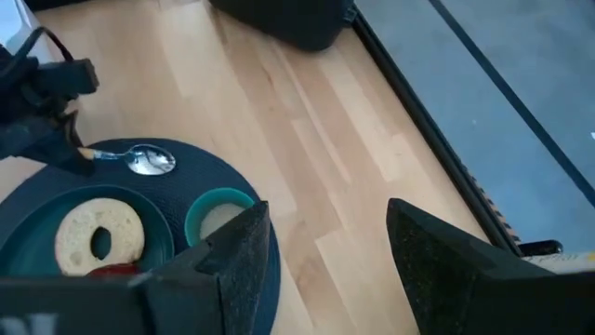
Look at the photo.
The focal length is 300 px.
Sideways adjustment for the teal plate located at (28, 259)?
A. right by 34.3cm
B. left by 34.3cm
B. left by 34.3cm
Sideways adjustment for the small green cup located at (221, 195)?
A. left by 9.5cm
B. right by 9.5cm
A. left by 9.5cm
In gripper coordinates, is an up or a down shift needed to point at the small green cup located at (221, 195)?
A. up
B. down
B. down
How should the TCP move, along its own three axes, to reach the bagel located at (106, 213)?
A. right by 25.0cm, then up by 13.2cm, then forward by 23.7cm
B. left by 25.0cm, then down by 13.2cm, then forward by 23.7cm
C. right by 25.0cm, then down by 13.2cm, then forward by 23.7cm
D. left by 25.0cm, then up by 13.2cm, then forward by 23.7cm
B. left by 25.0cm, then down by 13.2cm, then forward by 23.7cm
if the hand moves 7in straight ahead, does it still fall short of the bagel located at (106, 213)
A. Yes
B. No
A. Yes
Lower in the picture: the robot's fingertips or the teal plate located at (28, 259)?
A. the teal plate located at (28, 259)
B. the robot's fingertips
A. the teal plate located at (28, 259)
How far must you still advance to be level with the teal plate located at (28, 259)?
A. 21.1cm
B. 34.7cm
A. 21.1cm
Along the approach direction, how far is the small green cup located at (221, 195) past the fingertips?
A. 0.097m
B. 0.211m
B. 0.211m
